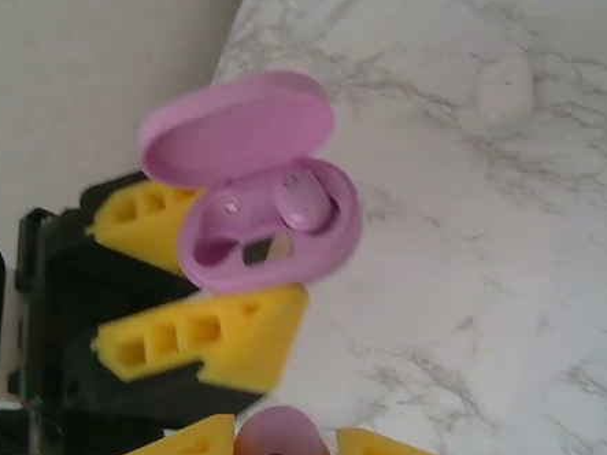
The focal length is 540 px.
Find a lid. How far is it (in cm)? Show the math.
Location: (241, 128)
Opposite edges: (142, 157), (326, 101)
Size in pixels = √((326 − 142)² + (157 − 101)²) = 192 px
Actual size ≈ 5.6 cm
Depth = focal length × actual size / size in pixels = 540 × 5.6 / 192 = 15.8 cm
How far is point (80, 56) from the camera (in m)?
0.695
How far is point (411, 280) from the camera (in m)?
0.466
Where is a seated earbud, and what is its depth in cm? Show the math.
Location: (303, 203)
Opposite edges: (284, 173), (319, 229)
Size in pixels = √((319 − 284)² + (229 − 173)²) = 66 px
Actual size ≈ 2.0 cm
Depth = focal length × actual size / size in pixels = 540 × 2.0 / 66 = 16.4 cm
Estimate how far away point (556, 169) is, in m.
0.415
